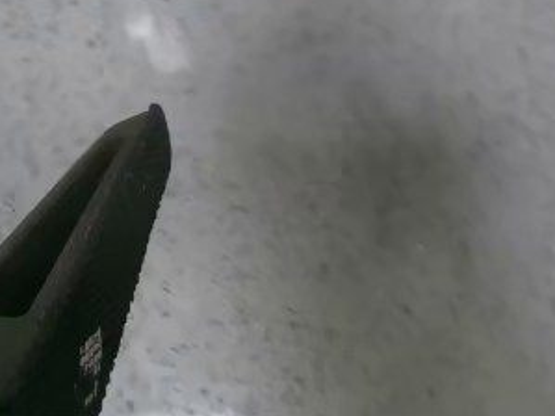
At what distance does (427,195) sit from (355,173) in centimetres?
3.6

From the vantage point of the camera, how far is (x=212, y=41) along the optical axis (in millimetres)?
285

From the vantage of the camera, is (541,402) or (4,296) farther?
(541,402)

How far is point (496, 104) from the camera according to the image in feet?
0.94

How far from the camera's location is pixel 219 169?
27.8cm

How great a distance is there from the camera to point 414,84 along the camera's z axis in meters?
0.28

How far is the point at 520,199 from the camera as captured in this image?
280 millimetres

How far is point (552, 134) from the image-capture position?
284 mm

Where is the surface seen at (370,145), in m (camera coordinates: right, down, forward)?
(0.044, -0.030, 0.281)

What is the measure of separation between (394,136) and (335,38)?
56 mm

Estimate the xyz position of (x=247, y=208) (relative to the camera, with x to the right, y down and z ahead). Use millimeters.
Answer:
(-13, 0, 277)

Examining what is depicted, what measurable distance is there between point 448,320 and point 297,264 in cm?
7.3

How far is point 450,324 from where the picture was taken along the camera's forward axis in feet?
0.90

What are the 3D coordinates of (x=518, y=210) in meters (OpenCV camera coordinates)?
(0.116, 0.001, 0.280)

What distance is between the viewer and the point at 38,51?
28.2cm

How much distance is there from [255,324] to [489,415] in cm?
11.3

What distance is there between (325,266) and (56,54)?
6.16 inches

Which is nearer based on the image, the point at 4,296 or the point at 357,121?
the point at 4,296

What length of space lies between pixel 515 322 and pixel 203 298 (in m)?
0.14

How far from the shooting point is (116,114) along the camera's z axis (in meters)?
0.28
